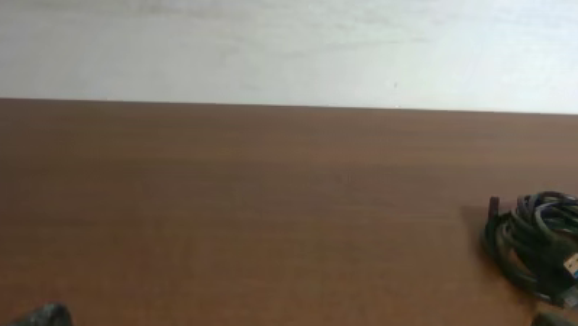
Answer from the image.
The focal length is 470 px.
Operator: depth check: pixel (378, 168) vs pixel (338, 58), which is farther
Robot: Pixel (338, 58)
Operator: Along the viewing direction, how far away is pixel (448, 64)?
Robot: 23.6 in
Operator: Can you tell me which is farther away, pixel (381, 63) or pixel (487, 242)?
Robot: Pixel (381, 63)
Operator: what is distance of pixel (351, 7) to the camera
Robot: 22.4 in
Operator: How much distance separates the camera from pixel (12, 205)?
Robot: 16.7 in
